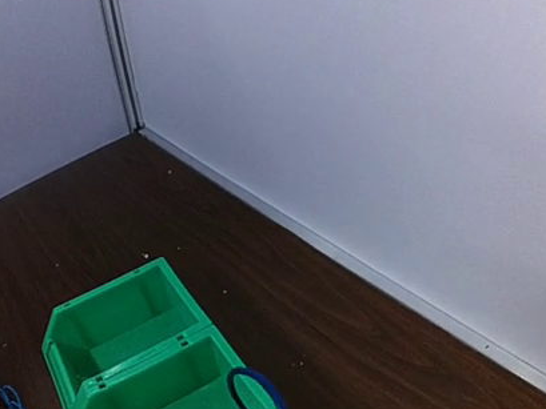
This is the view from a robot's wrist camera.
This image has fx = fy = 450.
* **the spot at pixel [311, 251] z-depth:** 61.4 cm
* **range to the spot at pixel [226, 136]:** 73.4 cm
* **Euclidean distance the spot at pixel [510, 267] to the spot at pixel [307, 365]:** 24.0 cm
